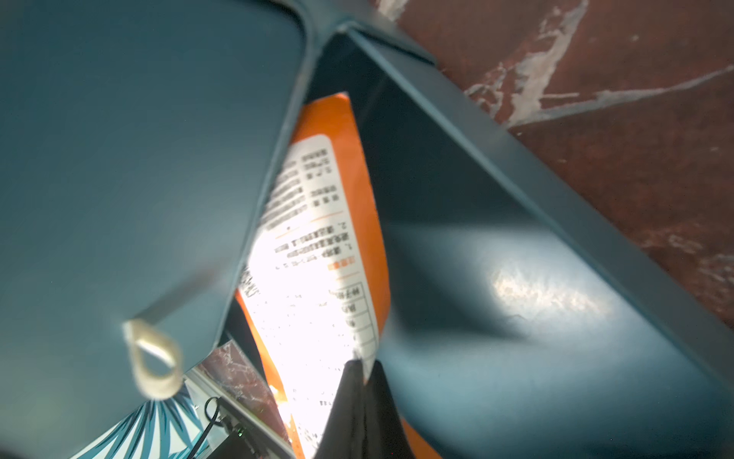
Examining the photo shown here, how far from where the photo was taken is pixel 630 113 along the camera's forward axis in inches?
3.39

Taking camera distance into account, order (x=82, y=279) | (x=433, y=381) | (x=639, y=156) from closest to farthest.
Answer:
(x=82, y=279), (x=639, y=156), (x=433, y=381)

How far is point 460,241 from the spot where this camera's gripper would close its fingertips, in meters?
0.075

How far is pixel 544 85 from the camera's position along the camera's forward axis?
0.315 feet

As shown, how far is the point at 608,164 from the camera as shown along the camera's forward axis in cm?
9.3

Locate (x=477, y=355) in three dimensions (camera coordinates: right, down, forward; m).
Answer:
(0.066, 0.069, 0.146)

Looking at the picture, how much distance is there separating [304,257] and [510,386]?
0.132 m

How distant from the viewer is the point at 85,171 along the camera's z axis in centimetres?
4.4

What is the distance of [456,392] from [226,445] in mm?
440

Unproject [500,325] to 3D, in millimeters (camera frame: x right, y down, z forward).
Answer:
(72, 48, 133)

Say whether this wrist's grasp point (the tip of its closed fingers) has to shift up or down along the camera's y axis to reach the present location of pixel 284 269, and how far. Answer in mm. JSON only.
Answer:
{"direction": "up", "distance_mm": 35}

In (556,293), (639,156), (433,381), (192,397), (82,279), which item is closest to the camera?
(82,279)

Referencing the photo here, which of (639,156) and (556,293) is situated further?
(556,293)

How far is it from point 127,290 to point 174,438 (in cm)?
81.5

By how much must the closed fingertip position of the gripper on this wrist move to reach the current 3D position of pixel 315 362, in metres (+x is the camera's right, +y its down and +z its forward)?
(-0.019, 0.001, 0.009)

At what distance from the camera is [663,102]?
81 millimetres

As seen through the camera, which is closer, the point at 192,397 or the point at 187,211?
the point at 187,211

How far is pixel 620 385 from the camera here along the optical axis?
0.365 feet

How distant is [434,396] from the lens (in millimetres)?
174

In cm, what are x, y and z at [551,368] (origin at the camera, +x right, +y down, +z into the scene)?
(9.3, 6.5, 12.5)

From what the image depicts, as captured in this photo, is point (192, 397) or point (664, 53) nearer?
point (664, 53)

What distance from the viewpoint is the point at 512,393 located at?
0.140m

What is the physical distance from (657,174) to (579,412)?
10.7 centimetres

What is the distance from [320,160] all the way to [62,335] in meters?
0.082

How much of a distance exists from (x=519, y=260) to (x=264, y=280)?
11.3 cm

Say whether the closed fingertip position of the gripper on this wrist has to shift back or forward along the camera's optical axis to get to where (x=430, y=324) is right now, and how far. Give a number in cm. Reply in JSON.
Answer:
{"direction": "forward", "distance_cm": 6.2}

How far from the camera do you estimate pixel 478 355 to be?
14.5 cm
